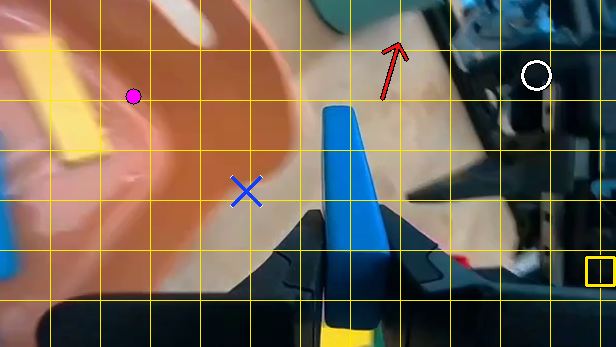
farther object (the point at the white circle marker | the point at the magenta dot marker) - The point at the magenta dot marker.
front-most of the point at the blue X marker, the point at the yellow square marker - The point at the yellow square marker.
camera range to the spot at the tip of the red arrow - 469 millimeters.
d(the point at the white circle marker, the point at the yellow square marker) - 108 millimeters.
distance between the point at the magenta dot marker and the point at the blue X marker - 110 millimeters.
